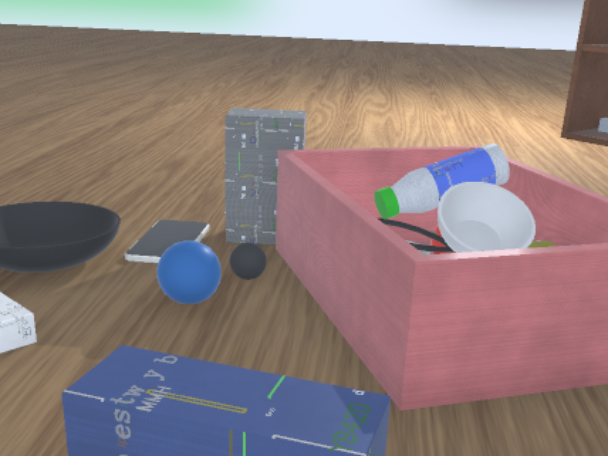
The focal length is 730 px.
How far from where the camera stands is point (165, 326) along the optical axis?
0.667m

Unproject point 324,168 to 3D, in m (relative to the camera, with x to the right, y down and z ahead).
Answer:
(0.024, -0.069, 0.862)

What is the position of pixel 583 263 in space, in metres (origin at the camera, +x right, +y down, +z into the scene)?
(0.210, 0.027, 0.548)

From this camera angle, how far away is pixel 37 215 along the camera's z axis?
87.8 centimetres

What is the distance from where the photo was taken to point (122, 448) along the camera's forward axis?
0.423 metres

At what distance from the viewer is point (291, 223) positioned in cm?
81.1

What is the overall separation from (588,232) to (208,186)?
2.049 feet

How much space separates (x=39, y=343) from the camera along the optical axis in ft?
2.050

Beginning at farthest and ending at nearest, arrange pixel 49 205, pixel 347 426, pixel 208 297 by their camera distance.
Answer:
pixel 49 205 > pixel 208 297 > pixel 347 426

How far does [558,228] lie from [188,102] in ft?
4.647

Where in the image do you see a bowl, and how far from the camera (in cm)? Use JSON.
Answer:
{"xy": [483, 219], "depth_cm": 69.3}

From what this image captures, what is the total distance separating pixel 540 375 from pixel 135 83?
2.020 m

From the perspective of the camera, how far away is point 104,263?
0.816 m

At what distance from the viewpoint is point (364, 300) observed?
1.985 feet

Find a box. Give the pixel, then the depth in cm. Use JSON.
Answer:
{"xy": [230, 443], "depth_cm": 39.8}

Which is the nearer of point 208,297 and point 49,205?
point 208,297

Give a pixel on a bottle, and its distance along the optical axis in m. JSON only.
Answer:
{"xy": [441, 176], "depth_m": 0.721}

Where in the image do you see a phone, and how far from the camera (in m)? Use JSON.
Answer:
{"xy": [165, 237], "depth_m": 0.884}

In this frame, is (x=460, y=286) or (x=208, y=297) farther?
(x=208, y=297)

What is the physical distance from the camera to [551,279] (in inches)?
21.42

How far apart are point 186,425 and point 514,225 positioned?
1.300ft
